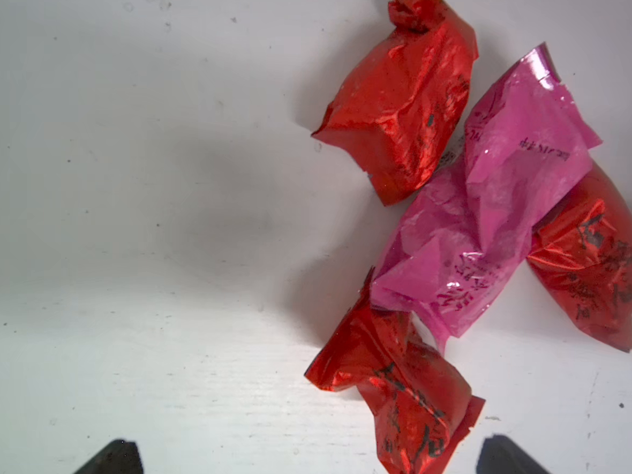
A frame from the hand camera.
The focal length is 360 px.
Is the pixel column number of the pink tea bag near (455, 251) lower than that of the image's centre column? no
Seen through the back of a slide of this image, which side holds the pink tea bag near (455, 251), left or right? left
